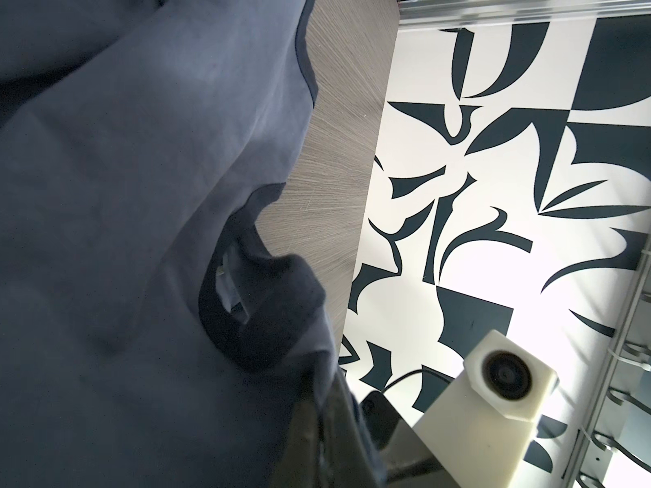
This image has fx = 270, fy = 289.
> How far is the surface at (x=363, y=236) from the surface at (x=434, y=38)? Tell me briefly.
Close to 0.385 meters.
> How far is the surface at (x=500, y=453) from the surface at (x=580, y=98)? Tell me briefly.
Close to 0.551 meters.
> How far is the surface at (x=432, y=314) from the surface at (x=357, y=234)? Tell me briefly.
Close to 0.224 meters.
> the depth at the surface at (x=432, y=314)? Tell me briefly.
Approximately 0.574 meters.
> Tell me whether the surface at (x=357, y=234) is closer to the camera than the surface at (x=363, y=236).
yes
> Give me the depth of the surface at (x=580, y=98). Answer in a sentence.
I'd say 0.447 meters.
